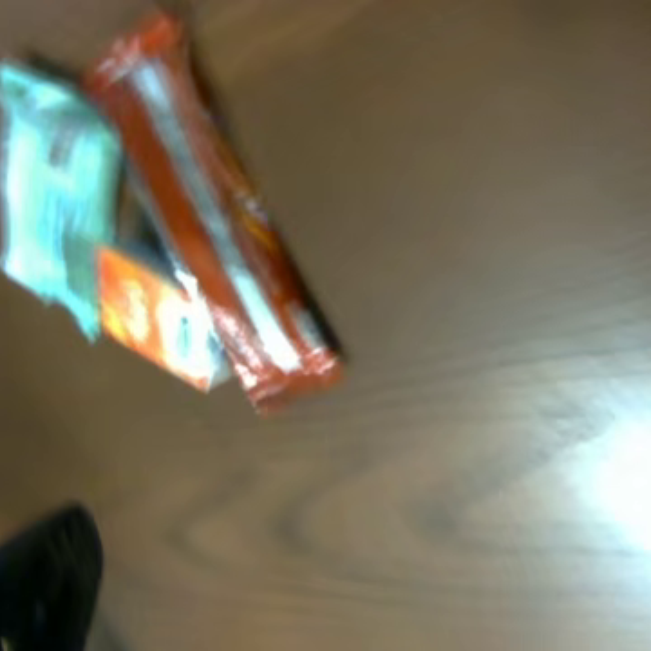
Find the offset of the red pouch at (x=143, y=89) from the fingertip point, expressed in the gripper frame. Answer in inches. 4.4 left, 2.2 up, 8.9 forward
